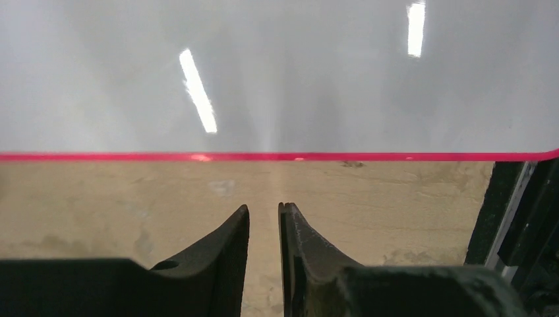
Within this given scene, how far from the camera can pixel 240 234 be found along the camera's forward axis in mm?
112

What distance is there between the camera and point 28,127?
168 mm

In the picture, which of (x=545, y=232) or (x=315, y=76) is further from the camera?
(x=545, y=232)

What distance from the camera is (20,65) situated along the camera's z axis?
0.484ft

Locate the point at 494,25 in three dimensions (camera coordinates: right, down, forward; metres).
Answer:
(0.100, -0.064, 0.133)

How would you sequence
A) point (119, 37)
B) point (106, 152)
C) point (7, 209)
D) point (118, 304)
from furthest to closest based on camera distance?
1. point (7, 209)
2. point (106, 152)
3. point (119, 37)
4. point (118, 304)

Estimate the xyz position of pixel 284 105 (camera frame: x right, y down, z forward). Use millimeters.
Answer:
(0, -31, 160)

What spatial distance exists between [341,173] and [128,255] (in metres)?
0.187

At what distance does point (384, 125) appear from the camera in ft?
0.541

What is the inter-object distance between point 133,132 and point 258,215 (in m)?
0.099

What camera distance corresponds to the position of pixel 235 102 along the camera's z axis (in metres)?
0.158

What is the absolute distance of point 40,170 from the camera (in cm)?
18.6

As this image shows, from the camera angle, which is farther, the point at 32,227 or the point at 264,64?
the point at 32,227

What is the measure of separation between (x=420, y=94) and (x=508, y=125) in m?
0.059

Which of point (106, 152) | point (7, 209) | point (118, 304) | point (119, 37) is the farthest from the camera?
point (7, 209)

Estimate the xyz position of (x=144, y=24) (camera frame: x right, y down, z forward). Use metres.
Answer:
(-0.068, -0.066, 0.136)

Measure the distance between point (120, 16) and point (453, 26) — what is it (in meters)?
0.159

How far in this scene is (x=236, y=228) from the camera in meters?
0.106

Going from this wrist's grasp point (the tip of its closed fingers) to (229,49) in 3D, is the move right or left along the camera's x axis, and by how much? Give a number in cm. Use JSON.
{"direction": "left", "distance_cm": 1.9}

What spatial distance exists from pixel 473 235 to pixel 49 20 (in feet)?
0.983

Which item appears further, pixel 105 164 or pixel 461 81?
pixel 105 164

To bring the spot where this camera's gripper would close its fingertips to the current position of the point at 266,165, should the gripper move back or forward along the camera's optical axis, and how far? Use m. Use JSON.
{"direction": "forward", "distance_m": 0.034}

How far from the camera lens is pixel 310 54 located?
14.3 cm

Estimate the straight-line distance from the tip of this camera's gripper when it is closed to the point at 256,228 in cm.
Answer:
7.3

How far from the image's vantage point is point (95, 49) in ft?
0.469

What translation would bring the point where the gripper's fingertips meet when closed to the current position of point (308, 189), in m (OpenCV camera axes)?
(0.024, -0.005, 0.046)

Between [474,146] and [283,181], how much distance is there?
12.1cm
